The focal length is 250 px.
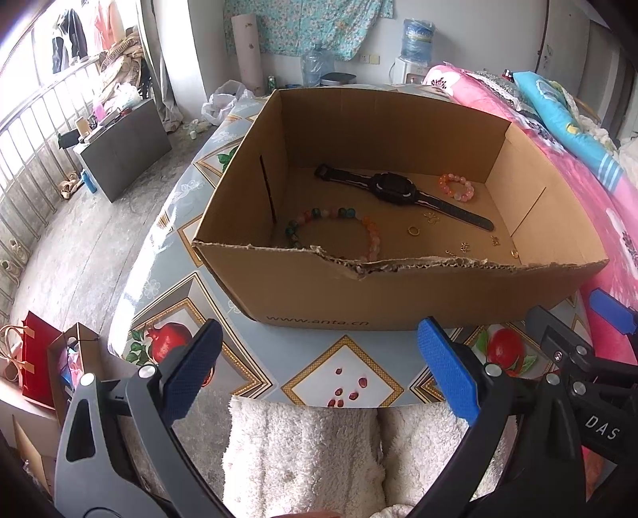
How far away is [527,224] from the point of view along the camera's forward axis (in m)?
0.205

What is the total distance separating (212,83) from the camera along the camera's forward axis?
1.332 metres

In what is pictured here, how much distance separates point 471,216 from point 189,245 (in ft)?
1.073

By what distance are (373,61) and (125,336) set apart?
90.01 inches

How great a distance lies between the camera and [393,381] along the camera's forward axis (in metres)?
0.163

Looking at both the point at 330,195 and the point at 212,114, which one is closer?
the point at 330,195

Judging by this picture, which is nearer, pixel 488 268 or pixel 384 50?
pixel 488 268

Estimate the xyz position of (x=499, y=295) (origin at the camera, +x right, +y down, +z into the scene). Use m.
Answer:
(0.116, 0.027, 0.126)

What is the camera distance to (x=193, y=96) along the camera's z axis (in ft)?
4.325

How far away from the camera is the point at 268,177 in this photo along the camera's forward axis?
0.698ft

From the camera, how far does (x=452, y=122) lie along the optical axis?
231 millimetres

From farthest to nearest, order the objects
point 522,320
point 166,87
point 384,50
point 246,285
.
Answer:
point 384,50, point 166,87, point 522,320, point 246,285

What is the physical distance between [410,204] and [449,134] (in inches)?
4.23

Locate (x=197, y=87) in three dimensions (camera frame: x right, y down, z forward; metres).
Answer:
(-0.865, -1.169, 1.267)

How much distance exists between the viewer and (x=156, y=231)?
253 millimetres

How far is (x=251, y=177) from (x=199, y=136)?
1539 mm

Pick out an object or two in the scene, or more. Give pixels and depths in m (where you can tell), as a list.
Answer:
- pink bead bracelet (457, 187)
- open cardboard box (399, 295): 0.125 m
- multicolour bead bracelet (339, 225)
- black watch (393, 191): 0.258 m
- table (176, 255): 0.231 m
- gold ring (414, 230)

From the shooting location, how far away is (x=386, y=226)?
0.248 m
